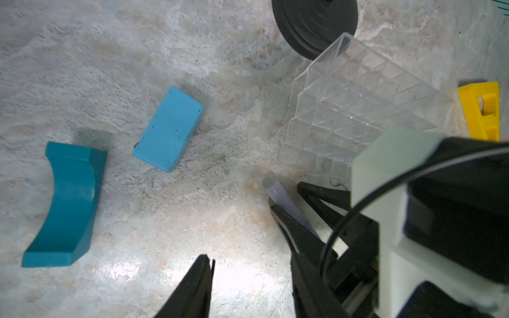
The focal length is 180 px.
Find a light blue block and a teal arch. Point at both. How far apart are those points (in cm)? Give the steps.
Light blue block: pixel (169, 129), depth ≈ 13.5 cm
Teal arch: pixel (69, 204), depth ≈ 13.1 cm
Offset across the image ≈ 8.9 cm
Depth offset = 13.5 − 13.1 = 0.4 cm
Straight-line distance = √(offset across the image² + depth offset²) = √(8.9² + 0.4²) = 8.9 cm
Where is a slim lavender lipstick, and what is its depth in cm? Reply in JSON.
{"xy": [281, 195], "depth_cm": 18.8}
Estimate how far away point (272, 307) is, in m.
0.19
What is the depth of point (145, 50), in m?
0.16
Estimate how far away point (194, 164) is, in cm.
16.8
